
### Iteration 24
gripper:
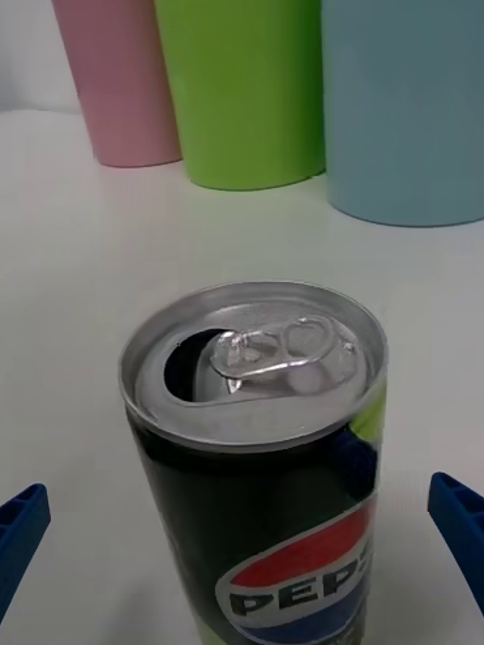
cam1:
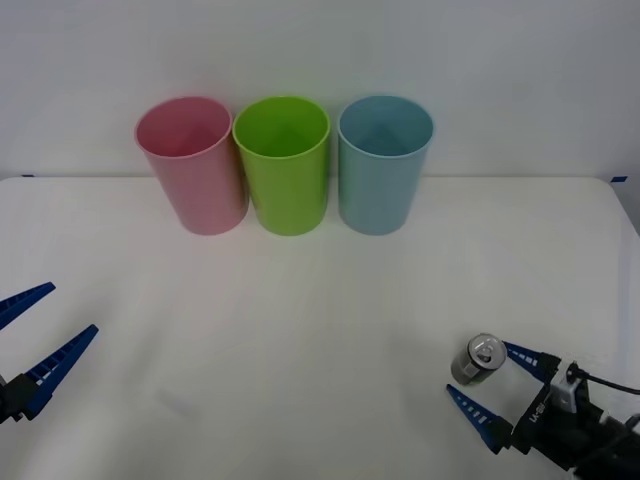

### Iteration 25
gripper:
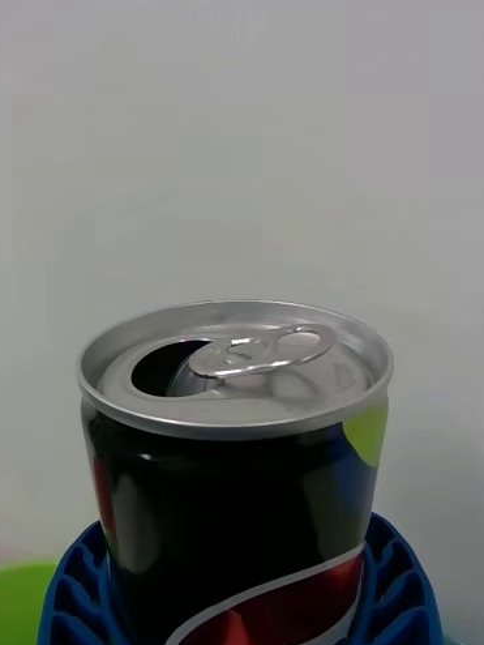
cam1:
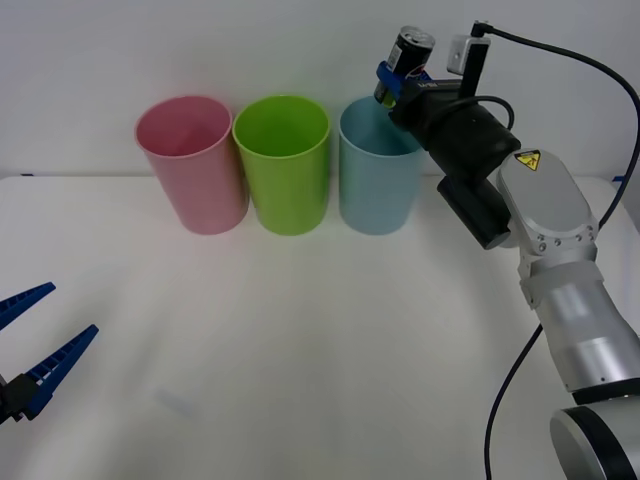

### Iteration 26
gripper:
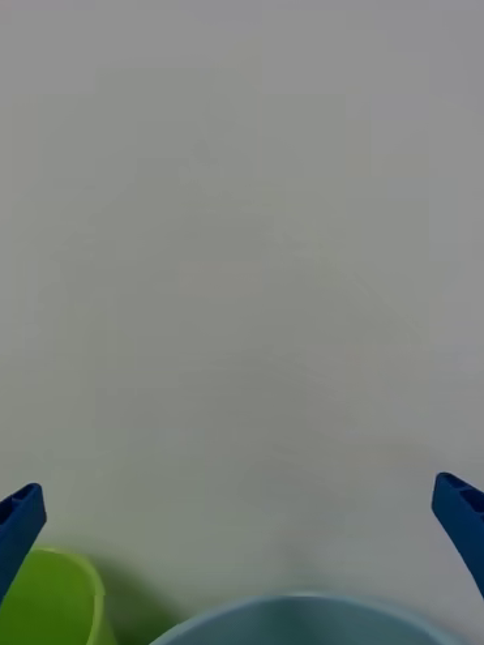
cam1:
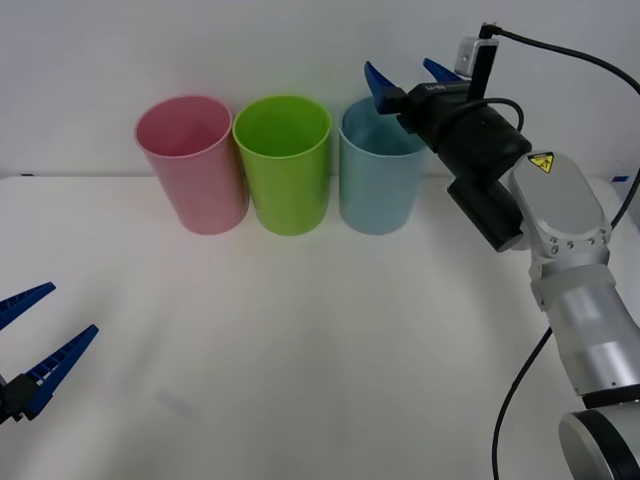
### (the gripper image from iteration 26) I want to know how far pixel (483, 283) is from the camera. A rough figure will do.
18 cm

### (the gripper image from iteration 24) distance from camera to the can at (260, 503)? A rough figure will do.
9 cm

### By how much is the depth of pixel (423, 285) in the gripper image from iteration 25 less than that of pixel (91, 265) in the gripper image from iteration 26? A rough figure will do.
6 cm

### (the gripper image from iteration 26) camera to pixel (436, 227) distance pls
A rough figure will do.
18 cm

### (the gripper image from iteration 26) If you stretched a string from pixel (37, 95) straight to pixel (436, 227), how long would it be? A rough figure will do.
18 cm

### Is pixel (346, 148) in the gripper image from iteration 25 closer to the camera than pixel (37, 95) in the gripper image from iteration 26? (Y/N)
Y

